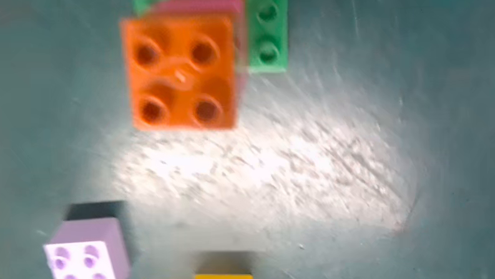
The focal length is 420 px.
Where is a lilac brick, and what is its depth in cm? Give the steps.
Location: (84, 252)
Endpoints: (48, 262), (127, 256)
Apparent span = √((127 − 48)² + (262 − 256)²) = 79 px
Physical span ≈ 4.0 cm
Distance from the camera = focal length × physical span / apparent span = 420 × 4.0 / 79 = 21.3 cm
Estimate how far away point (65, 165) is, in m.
0.220
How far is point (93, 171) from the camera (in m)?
0.218
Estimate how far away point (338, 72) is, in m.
0.184
